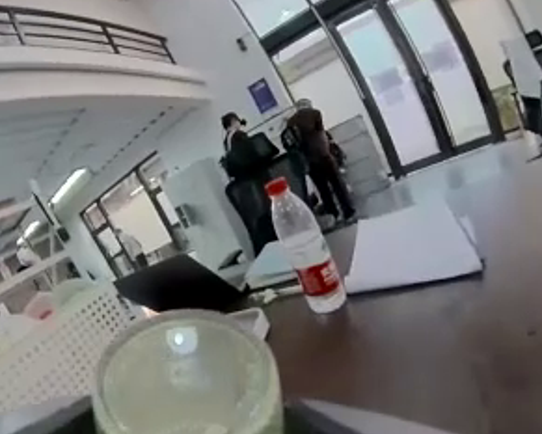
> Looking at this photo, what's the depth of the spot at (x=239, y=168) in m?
1.72 m
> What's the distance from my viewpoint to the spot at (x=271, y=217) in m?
1.72 m
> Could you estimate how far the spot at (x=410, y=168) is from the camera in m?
4.01 m
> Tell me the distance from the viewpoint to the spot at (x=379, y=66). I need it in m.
3.75 m
